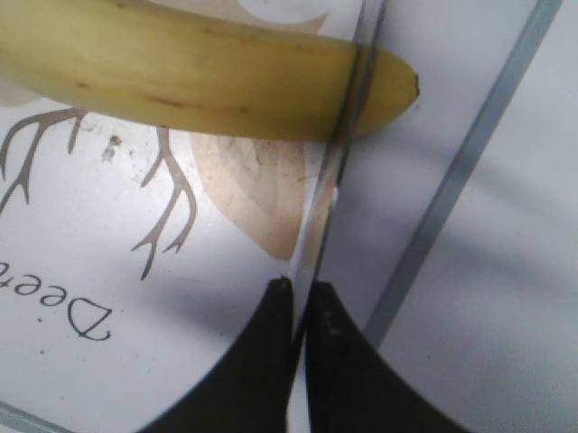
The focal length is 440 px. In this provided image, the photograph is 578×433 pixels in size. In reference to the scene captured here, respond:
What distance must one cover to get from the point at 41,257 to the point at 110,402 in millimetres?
62

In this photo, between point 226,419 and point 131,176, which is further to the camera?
point 131,176

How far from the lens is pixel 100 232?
16.3 cm

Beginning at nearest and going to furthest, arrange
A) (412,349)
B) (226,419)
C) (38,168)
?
1. (226,419)
2. (38,168)
3. (412,349)

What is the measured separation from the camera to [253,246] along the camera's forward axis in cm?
16.6

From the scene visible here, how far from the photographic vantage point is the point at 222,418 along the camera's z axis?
0.209 ft

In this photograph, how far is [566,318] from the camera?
180 millimetres

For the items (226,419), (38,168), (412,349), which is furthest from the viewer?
(412,349)

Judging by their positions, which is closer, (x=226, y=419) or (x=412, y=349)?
(x=226, y=419)

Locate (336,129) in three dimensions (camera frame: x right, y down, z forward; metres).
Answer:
(0.014, -0.021, 0.131)

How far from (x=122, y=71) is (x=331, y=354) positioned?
86 mm

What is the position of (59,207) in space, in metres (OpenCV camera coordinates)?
(-0.082, 0.002, 0.161)

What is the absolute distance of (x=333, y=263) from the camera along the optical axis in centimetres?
17.0

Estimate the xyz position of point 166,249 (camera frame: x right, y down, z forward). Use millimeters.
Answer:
(-45, 18, 165)

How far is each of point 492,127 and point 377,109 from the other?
62 millimetres

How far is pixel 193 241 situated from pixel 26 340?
7.4cm

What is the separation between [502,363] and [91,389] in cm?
16.3

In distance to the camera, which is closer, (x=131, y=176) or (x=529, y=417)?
(x=131, y=176)

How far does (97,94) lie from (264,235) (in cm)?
7.6

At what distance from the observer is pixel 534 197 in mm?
170

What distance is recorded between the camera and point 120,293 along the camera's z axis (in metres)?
0.167

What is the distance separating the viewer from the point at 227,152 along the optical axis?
160 mm

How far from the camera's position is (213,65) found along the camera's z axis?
0.116m
